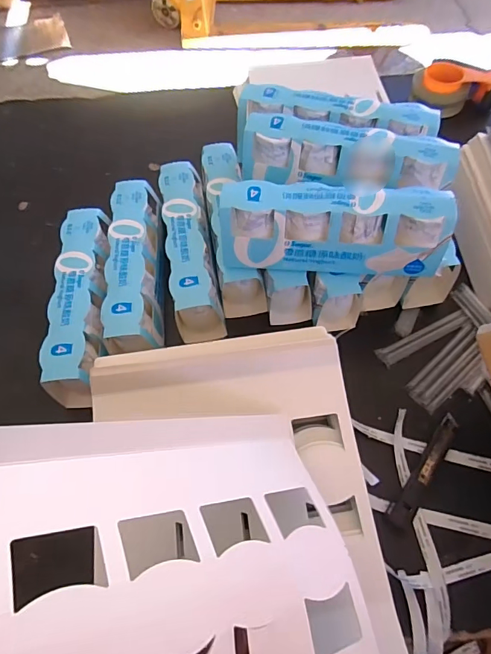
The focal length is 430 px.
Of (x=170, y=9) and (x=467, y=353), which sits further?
(x=170, y=9)

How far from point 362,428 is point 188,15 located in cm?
233.3

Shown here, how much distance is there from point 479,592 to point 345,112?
600mm

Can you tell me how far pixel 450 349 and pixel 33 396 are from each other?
1.885 ft

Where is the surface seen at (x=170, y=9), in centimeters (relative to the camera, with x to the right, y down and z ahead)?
(-38.4, -162.6, 221.3)

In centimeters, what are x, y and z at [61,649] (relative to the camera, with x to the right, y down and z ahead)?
(-9.9, 17.3, 23.3)

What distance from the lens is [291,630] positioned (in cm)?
30.9

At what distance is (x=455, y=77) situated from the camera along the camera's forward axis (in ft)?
2.67

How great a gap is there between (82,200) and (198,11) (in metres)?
1.86

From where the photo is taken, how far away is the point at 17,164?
0.81 metres

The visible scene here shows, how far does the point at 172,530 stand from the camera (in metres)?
0.31

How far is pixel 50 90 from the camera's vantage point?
7.213ft

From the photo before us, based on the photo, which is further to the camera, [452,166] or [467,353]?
[467,353]

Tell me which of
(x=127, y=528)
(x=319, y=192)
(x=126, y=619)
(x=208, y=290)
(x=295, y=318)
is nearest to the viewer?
(x=126, y=619)

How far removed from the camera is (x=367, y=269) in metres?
0.54

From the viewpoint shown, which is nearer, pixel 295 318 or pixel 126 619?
pixel 126 619

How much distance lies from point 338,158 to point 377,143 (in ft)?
0.16

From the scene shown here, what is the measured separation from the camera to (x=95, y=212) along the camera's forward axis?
63.5cm

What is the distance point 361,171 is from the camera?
1.802 ft

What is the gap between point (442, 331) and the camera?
1.997ft

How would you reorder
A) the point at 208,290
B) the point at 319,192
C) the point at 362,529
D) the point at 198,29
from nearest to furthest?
the point at 362,529 → the point at 319,192 → the point at 208,290 → the point at 198,29

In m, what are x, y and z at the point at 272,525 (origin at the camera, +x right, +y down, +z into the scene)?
(0.022, 0.163, 0.353)

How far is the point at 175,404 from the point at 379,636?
0.967 ft
